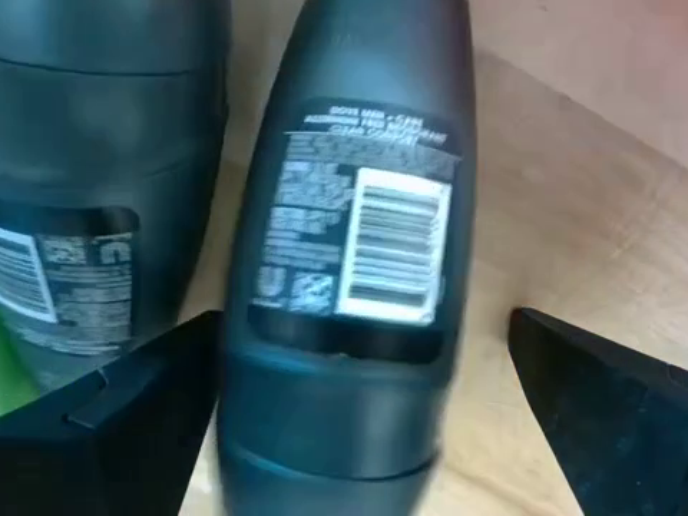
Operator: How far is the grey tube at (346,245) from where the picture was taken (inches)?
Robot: around 2.7 in
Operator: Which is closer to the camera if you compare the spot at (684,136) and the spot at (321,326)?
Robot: the spot at (321,326)
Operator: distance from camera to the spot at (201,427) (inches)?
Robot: around 3.5 in
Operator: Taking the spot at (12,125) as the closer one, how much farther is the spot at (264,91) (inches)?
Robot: around 1.2 in
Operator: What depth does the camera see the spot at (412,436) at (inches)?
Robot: around 2.9 in
